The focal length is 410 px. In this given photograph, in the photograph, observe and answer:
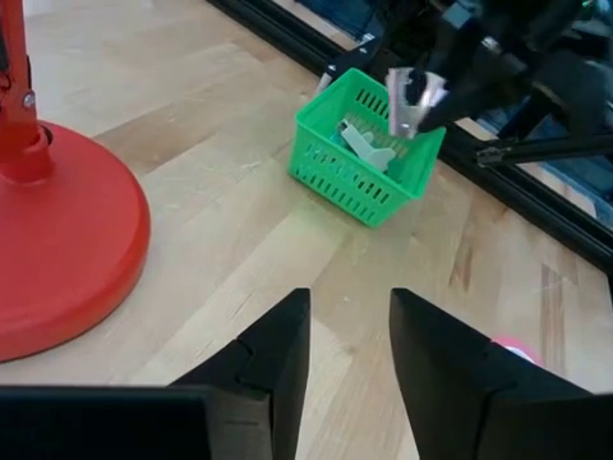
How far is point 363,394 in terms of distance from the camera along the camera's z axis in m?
0.253

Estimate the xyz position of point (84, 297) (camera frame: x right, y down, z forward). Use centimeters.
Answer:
(-10.7, 3.2, 19.9)

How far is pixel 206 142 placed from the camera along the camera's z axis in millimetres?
348

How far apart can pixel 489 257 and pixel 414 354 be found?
1.197 feet

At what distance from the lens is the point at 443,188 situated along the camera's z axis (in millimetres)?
465

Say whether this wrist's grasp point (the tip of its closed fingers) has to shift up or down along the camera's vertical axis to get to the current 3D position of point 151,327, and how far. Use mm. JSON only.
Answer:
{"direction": "down", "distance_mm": 34}

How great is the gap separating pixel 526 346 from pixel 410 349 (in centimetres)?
31.4

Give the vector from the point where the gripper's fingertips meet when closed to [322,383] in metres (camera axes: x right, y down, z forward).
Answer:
(-0.002, 0.072, 0.137)

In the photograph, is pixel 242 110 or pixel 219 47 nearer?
pixel 242 110

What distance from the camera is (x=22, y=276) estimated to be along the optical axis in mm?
191

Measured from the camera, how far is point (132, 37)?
408 mm

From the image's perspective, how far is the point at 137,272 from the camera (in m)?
0.230

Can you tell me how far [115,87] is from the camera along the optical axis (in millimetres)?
348

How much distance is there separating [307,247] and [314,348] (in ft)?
0.272

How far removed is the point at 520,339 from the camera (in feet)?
1.143

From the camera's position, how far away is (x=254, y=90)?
0.438m

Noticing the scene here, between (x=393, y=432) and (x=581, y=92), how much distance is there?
9.46 inches

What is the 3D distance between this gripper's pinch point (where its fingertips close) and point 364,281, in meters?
0.211

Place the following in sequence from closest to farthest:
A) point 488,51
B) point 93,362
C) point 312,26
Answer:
point 93,362
point 488,51
point 312,26

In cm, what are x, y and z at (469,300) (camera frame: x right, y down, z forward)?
(14.0, 6.1, 35.3)

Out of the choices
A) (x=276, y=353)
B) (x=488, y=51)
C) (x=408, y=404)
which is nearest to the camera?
(x=276, y=353)

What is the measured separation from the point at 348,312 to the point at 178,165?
16.9 centimetres

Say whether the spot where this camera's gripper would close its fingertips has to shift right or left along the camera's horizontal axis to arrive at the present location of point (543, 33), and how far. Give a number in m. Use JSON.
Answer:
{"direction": "right", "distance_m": 0.144}

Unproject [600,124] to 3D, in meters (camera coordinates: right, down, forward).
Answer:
(0.191, -0.069, 0.265)

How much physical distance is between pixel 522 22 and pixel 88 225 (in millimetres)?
291

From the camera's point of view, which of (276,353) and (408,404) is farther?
(408,404)

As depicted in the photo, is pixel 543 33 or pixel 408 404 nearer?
pixel 408 404
